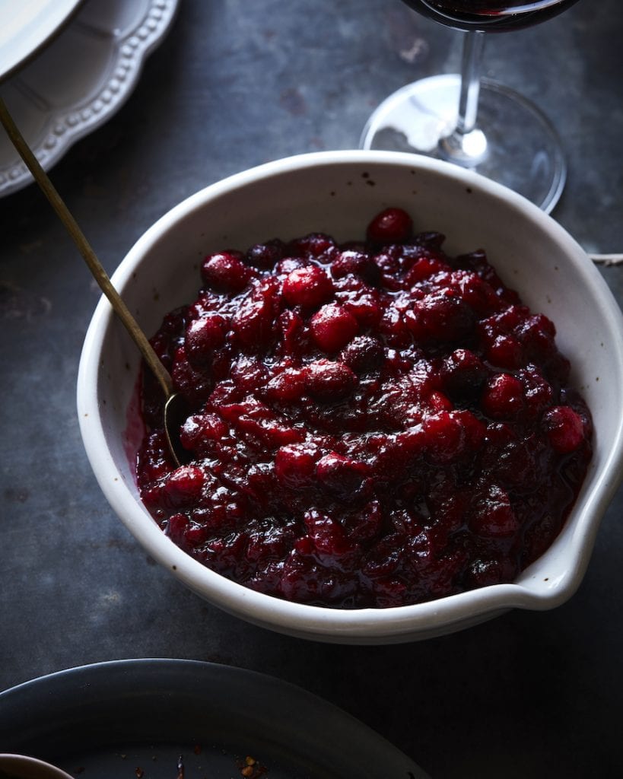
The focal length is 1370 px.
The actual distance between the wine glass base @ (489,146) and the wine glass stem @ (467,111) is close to 3 centimetres.
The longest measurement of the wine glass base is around 7 centimetres.
